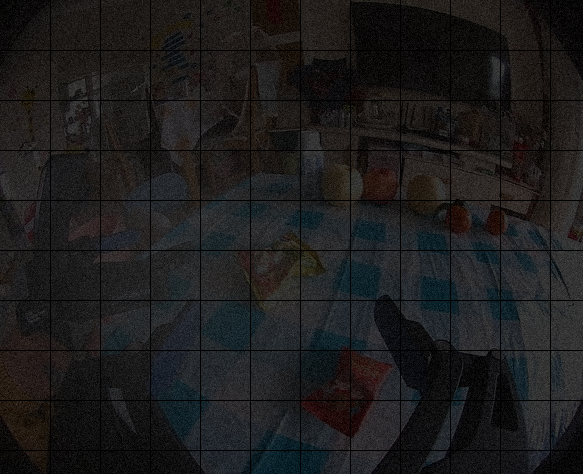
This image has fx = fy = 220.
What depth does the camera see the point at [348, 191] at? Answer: Depth: 0.385 m.
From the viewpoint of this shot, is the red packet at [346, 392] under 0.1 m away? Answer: No
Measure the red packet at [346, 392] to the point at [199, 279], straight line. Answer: About 0.226 m apart.
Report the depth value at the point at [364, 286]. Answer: Close to 0.256 m.
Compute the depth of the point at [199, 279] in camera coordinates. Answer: That's 0.281 m.
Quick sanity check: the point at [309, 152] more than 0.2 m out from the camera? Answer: Yes
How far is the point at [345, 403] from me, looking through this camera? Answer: Approximately 0.135 m.
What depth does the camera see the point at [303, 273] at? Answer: Estimated at 0.273 m.
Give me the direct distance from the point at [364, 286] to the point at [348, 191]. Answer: Roughly 0.192 m in a straight line.
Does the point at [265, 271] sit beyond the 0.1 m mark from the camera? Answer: Yes
